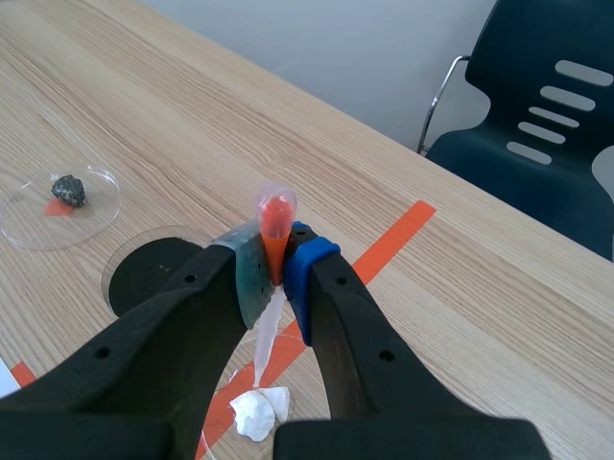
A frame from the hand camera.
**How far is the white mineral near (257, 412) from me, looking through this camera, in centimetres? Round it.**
~21 cm.

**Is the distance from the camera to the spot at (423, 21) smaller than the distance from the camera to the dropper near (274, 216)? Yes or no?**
No.

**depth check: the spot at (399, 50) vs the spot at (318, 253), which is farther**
The spot at (399, 50).

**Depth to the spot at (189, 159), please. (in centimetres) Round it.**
~37 cm.

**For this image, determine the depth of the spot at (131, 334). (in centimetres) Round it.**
~7 cm.

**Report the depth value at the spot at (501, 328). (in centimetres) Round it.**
~28 cm.

